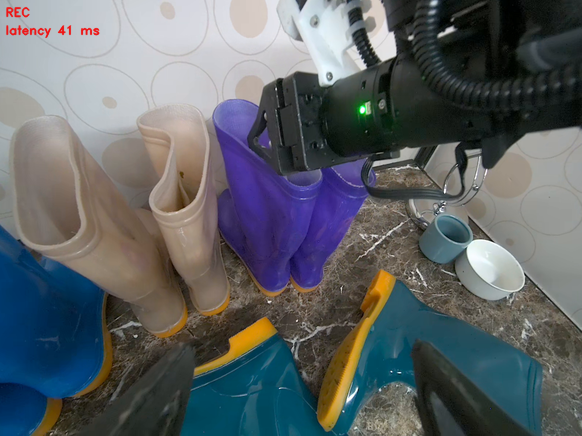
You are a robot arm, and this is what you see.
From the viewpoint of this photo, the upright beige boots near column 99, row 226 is 18.8 cm away.
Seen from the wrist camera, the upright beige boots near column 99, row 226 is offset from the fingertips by 15.6 cm to the left.
